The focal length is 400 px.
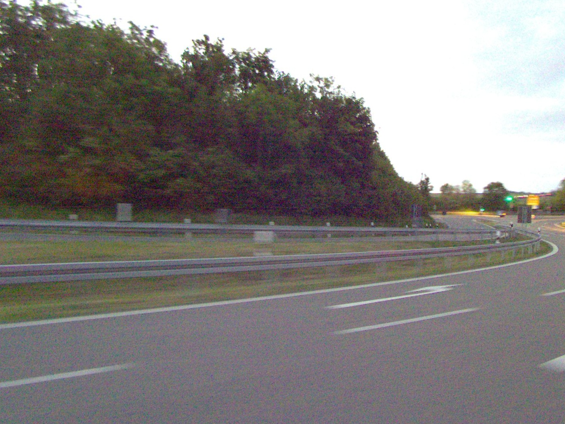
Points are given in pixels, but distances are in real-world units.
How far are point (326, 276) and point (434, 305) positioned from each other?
5094 millimetres

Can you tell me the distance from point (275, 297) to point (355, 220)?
1096 inches

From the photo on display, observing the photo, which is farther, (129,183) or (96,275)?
(129,183)

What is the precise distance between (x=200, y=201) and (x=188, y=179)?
163 centimetres

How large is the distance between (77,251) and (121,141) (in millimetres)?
14837

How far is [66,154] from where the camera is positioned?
24.7 meters

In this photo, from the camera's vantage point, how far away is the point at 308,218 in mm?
31084

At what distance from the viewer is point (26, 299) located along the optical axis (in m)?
8.56

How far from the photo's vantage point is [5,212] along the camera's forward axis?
74.5 feet

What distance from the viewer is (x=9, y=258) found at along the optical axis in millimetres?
9706

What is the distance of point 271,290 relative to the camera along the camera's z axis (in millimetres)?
9613

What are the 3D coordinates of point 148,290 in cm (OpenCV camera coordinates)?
(-314, 179, 967)

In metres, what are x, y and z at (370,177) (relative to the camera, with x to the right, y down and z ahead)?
(8.24, -3.06, 36.82)

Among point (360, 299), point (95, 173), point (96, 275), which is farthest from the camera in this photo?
point (95, 173)

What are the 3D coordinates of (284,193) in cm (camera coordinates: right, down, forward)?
(18, -130, 2987)

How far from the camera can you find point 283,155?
1367 inches

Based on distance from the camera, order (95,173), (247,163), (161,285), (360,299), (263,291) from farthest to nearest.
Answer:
(247,163)
(95,173)
(161,285)
(263,291)
(360,299)

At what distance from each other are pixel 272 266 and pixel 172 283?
2617 millimetres

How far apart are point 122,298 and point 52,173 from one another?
1875 cm

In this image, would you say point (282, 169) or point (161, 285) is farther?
point (282, 169)

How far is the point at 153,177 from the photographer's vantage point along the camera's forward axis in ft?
81.2

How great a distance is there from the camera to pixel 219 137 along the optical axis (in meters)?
33.1
